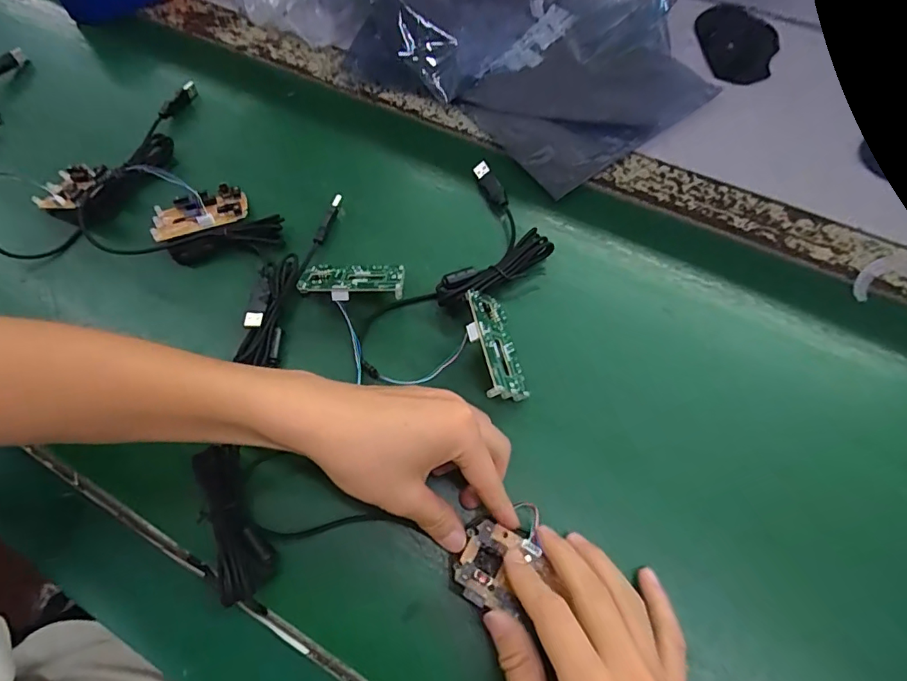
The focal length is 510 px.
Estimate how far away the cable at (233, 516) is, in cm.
33.5
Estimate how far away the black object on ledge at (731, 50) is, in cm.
50.9
